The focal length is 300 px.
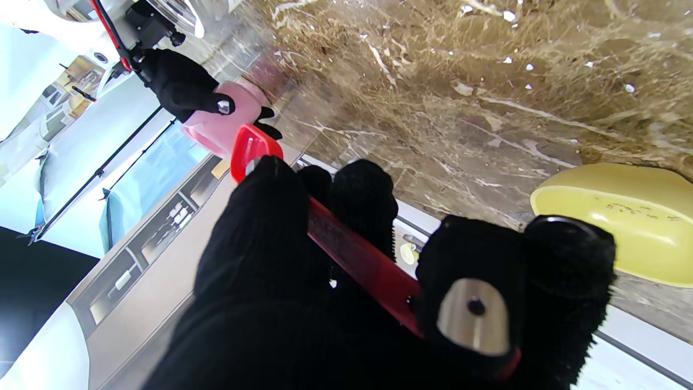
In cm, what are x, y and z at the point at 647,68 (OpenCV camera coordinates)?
(13.3, -5.9, 13.0)

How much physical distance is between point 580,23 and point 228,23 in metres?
0.36

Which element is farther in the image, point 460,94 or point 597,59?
point 460,94

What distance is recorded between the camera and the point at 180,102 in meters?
0.33

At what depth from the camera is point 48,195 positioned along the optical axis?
2213 mm

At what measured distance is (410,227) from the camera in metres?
0.62

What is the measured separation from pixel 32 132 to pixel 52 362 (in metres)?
1.87

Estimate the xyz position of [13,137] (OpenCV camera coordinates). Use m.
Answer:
(-2.296, -0.418, 1.966)

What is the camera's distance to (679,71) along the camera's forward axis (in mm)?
123

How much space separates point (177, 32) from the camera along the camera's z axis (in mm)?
316

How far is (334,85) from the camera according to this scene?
12.85 inches

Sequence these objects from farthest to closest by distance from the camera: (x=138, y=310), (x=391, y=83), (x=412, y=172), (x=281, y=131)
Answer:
(x=138, y=310) > (x=281, y=131) > (x=412, y=172) > (x=391, y=83)

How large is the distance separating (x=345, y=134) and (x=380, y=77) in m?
0.18

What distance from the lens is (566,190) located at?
0.18m

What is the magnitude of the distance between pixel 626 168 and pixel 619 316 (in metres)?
0.34

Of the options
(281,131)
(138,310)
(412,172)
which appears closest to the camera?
(412,172)

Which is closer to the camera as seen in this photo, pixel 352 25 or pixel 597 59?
pixel 597 59

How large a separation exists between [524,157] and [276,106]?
0.41m

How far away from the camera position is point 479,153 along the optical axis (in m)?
0.27

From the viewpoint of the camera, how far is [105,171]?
208.3cm

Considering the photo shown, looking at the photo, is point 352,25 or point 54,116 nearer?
point 352,25

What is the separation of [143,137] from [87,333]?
1.73 m

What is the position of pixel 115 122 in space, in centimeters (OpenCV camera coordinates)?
(-179.4, -58.5, 223.3)
